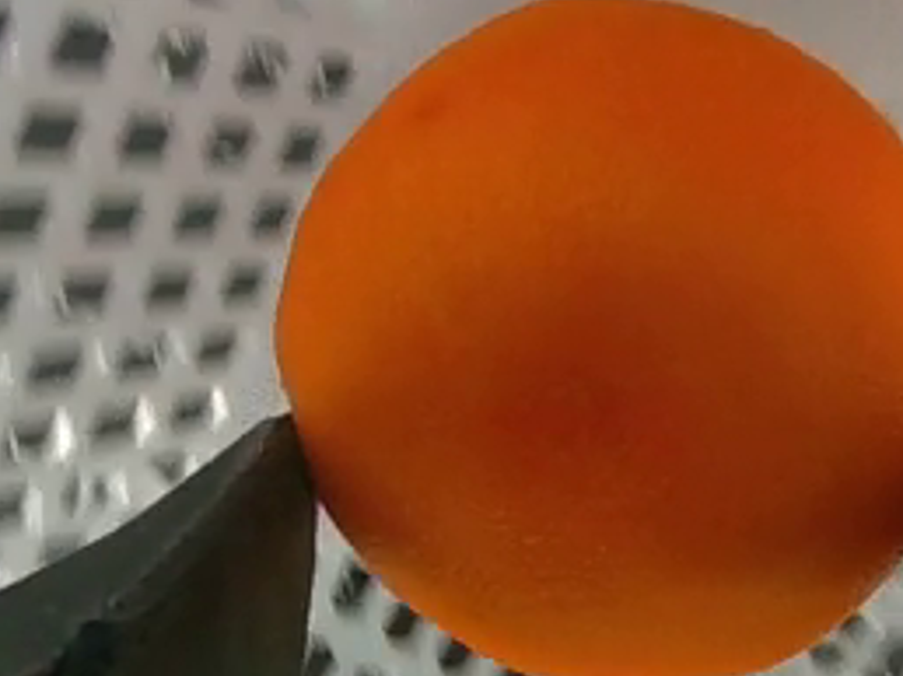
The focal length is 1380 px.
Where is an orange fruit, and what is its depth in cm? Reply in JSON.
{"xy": [628, 309], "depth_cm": 12.7}
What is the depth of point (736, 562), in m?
0.13
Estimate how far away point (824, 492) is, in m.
0.13
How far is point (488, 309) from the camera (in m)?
0.13
